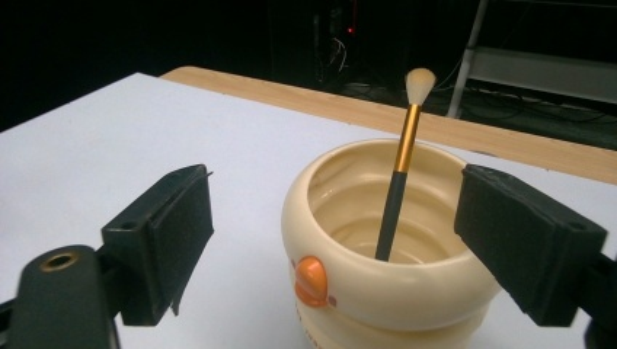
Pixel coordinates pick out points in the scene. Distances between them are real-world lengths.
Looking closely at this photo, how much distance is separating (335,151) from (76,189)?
0.937 ft

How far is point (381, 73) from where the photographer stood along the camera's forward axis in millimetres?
1619

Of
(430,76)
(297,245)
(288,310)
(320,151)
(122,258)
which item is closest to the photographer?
(122,258)

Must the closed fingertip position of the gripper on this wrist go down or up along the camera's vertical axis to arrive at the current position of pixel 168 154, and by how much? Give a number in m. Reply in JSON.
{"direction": "up", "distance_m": 0.031}

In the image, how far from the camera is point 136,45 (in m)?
1.227

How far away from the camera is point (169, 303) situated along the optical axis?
7.4 cm

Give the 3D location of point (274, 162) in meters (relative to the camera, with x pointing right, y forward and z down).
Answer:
(-0.034, 0.328, -0.014)

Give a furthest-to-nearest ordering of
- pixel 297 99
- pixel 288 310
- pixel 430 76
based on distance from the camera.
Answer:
pixel 297 99 > pixel 288 310 > pixel 430 76

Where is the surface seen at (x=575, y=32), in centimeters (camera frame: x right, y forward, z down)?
(100.3, 117.3, -53.4)

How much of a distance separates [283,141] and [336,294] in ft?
0.847

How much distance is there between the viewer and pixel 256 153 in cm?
34.2

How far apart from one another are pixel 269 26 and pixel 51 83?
0.844 metres

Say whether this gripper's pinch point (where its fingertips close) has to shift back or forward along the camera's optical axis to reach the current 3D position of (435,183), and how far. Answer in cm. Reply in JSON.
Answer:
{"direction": "forward", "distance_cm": 6.0}

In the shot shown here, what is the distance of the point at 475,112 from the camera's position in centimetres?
168.3

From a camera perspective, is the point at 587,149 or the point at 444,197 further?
the point at 587,149

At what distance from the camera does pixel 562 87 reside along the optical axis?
128.5 cm

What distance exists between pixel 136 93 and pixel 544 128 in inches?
70.13

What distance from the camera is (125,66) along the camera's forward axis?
1219mm

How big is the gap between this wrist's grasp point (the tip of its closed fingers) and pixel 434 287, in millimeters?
46

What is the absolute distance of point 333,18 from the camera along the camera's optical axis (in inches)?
68.64

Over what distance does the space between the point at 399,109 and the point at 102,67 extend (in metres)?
1.172

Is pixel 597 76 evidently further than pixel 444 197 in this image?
Yes

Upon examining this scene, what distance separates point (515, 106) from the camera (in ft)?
5.606

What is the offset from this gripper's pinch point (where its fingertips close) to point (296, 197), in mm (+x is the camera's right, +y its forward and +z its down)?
(-14, 32, 2)

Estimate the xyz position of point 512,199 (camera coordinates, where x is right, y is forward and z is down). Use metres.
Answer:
(0.050, 0.077, 0.006)

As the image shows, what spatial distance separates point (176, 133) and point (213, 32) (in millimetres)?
1188

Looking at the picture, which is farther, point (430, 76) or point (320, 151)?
point (320, 151)
